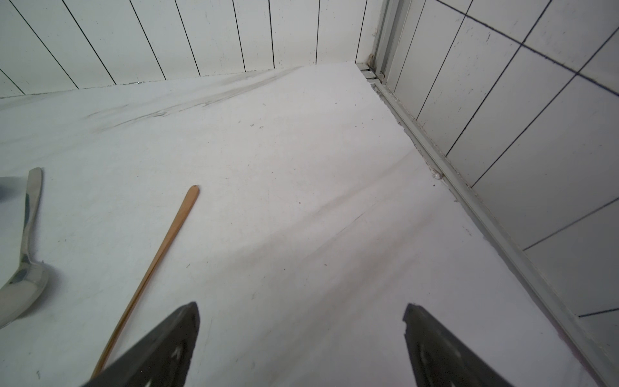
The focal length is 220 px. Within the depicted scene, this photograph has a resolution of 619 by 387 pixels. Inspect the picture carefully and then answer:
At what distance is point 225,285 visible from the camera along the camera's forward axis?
0.533 ft

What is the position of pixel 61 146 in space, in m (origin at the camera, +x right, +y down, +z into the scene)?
(-0.284, -0.052, 0.256)

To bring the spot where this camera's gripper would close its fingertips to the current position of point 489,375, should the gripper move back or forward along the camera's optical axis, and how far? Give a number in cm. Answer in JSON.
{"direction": "back", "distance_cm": 3.4}

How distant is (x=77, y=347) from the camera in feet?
0.46

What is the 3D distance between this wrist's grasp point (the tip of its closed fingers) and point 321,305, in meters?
0.07

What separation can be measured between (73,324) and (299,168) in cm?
20.6

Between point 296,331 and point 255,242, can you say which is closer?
point 296,331

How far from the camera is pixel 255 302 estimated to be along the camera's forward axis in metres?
0.16

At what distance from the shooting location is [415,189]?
0.22m

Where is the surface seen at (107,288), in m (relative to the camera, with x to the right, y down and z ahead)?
(-0.144, 0.066, 0.161)

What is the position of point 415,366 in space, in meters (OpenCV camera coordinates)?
(0.054, 0.076, 0.102)

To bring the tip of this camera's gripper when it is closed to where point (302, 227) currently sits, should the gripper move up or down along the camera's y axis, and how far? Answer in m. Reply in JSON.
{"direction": "up", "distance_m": 0.023}

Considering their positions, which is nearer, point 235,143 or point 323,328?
point 323,328

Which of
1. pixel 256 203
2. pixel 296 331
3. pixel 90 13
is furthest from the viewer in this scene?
pixel 90 13

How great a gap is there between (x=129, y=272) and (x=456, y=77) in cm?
41.2

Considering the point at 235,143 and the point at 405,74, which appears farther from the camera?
the point at 405,74

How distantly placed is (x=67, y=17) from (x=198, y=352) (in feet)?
1.42

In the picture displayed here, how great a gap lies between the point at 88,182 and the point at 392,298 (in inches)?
11.96

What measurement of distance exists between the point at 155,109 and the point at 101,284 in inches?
8.97

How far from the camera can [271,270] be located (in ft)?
0.55

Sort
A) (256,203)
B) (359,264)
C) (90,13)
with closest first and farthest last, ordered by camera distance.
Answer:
1. (359,264)
2. (256,203)
3. (90,13)

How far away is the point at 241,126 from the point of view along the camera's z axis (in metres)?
0.28

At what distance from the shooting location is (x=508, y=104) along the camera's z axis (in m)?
0.23

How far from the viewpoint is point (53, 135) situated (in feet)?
0.88

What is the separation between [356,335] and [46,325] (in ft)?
0.69

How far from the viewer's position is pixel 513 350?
13.9cm

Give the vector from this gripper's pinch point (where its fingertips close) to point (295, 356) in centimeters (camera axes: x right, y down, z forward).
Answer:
(-0.4, 4.5, 4.1)
